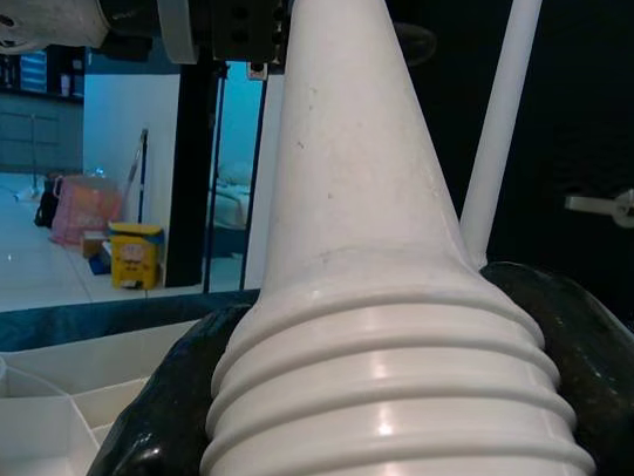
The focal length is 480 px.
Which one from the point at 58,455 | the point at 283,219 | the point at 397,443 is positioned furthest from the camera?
the point at 58,455

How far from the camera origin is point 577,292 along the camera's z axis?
0.070 m

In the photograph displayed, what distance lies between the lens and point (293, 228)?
6.9 centimetres

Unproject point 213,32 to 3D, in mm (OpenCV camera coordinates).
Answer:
(-43, -86, 201)

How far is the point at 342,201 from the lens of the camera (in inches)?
2.69

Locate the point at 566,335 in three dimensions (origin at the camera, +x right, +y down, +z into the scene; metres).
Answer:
(0.034, 0.013, 0.063)

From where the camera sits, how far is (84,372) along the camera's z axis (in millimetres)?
271

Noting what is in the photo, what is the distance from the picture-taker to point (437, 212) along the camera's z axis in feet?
0.232

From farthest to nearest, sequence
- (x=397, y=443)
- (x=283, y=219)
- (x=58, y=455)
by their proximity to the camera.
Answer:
1. (x=58, y=455)
2. (x=283, y=219)
3. (x=397, y=443)

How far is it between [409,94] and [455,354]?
0.055 metres

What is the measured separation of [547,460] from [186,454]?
0.044 m

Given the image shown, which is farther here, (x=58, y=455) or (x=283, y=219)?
(x=58, y=455)

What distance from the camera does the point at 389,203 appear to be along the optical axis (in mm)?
68

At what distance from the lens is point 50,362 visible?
265mm

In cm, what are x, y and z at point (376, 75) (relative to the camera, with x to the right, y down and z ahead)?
(1.1, -3.0, 8.9)

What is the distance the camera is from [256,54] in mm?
214

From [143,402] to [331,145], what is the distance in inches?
1.84

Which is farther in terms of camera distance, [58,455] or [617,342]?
[58,455]

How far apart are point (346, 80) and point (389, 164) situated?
23mm

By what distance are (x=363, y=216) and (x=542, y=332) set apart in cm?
2.9

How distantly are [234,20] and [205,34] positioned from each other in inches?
0.55

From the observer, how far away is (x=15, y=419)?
0.232 meters
